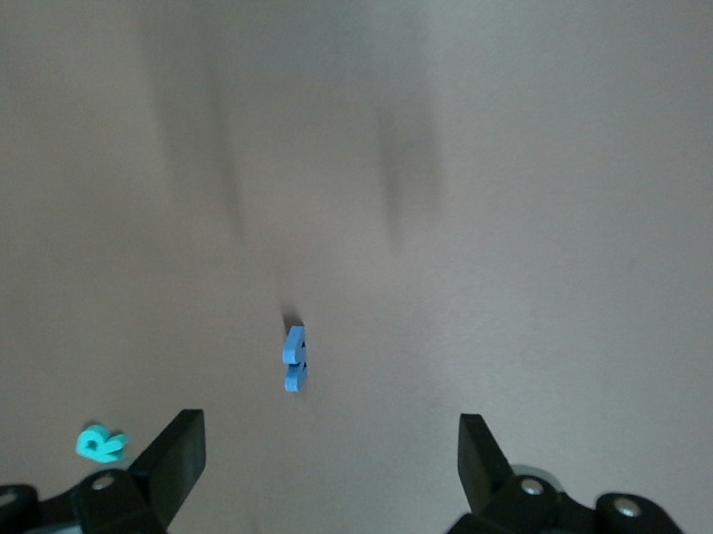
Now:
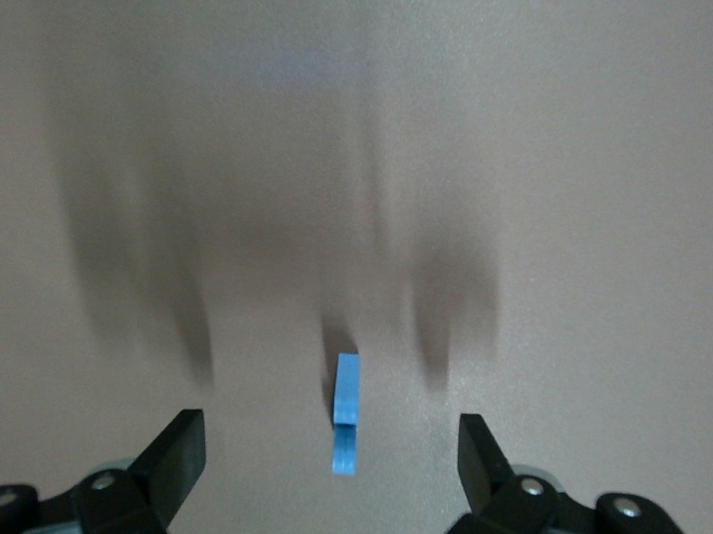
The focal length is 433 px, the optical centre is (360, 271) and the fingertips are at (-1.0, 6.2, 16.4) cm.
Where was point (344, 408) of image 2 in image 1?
[289, 354]
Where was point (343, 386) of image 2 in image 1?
[290, 343]
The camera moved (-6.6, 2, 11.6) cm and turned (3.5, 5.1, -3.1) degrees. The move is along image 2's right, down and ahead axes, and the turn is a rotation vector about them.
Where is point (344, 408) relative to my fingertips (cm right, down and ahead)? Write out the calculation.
Same point in image 1: (289, 354)
Lens distortion: small
Corrected for the turn = (289, 354) rotated by (-3.5, -5.1, 3.1) degrees = (242, 379)
Shift in x = 242 - 344 = -102 px
Pixels from centre = 242 - 360 = -118 px
Depth = (focal length * move right - pixels from centre * move ahead) / shift = (433 * (-6.6) - (-118) * 11.6) / (-102) = (-2857.8 - (-1368.8)) / (-102) = -1489 / (-102) = 14.6 cm
Right of the camera = (x - centre x) * depth / focal length = (344 - 360) * 14.6 / 433 = -0.5 cm
Down from the camera = (y - centre y) * depth / focal length = (408 - 271) * 14.6 / 433 = 4.6 cm
From the fingertips = (right, down, depth) - fingertips = (-0.5, 4.6, 14.6) - (-1.0, 6.2, 16.4) = (0.5, -1.6, -1.8) cm
Between the fingers? maybe
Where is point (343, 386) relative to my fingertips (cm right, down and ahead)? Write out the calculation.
Same point in image 1: (290, 343)
Lens distortion: small
Corrected for the turn = (290, 343) rotated by (-3.5, -5.1, 3.1) degrees = (244, 367)
Shift in x = 244 - 343 = -99 px
Pixels from centre = 244 - 360 = -116 px
Depth = (focal length * move right - pixels from centre * move ahead) / shift = (433 * (-6.6) - (-116) * 11.6) / (-99) = (-2857.8 - (-1345.6)) / (-99) = -1512.2 / (-99) = 15.3 cm
Right of the camera = (x - centre x) * depth / focal length = (343 - 360) * 15.3 / 433 = -0.6 cm
Down from the camera = (y - centre y) * depth / focal length = (386 - 271) * 15.3 / 433 = 4.1 cm
From the fingertips = (right, down, depth) - fingertips = (-0.6, 4.1, 15.3) - (-1.0, 6.2, 16.4) = (0.4, -2.1, -1.1) cm
Between the fingers? no
